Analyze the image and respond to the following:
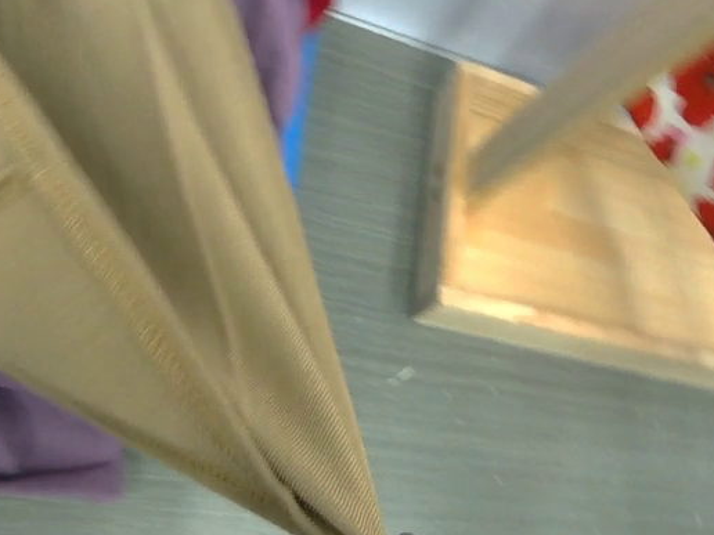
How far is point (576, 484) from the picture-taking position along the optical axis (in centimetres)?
41.1

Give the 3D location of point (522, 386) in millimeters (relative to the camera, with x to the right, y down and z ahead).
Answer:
(118, 84, 417)

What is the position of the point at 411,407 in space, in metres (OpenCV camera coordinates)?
(0.036, 0.091, 0.388)

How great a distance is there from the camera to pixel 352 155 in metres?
0.426

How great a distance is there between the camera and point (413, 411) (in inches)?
15.28

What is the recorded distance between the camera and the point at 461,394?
0.401 metres

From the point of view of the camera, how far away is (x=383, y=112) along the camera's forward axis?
1.437 ft

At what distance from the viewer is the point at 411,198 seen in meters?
0.430

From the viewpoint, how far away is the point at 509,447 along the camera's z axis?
15.88 inches

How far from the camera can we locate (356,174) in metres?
0.424

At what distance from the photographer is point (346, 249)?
0.409 metres

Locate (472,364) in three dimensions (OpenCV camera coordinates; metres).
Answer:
(0.080, 0.067, 0.408)
